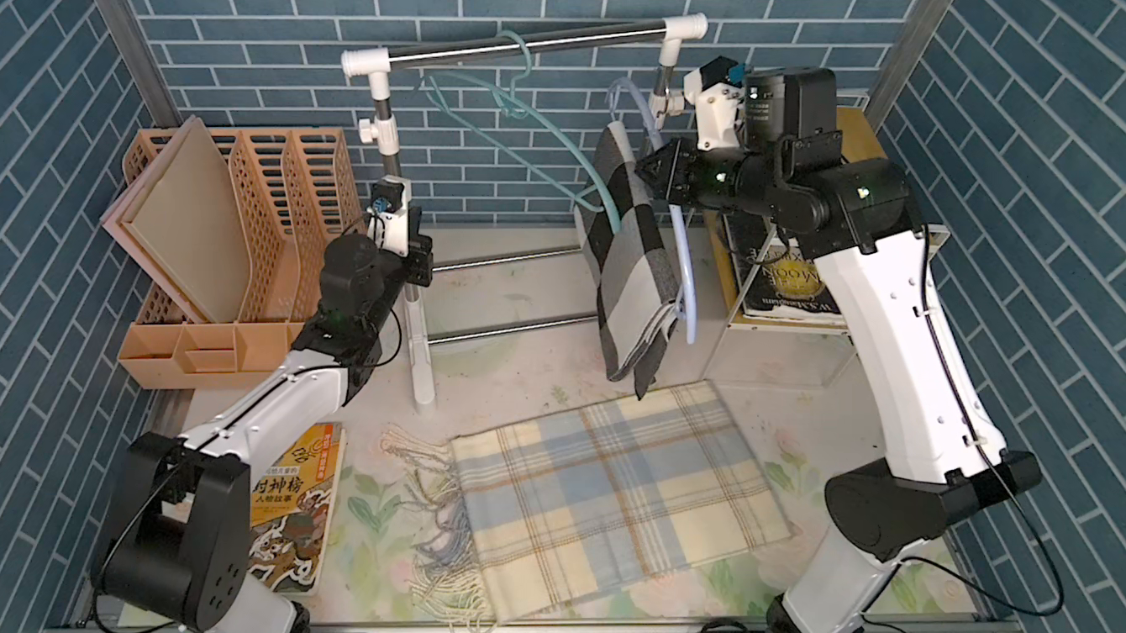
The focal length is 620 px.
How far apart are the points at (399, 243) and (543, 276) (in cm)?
47.5
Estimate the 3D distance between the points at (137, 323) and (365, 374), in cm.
52.5
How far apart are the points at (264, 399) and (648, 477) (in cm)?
58.7
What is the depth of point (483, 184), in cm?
119.6
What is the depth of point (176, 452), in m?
0.474
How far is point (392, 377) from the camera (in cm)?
97.5
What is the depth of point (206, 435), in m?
0.487
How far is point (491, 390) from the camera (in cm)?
100.9
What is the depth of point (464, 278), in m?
1.151
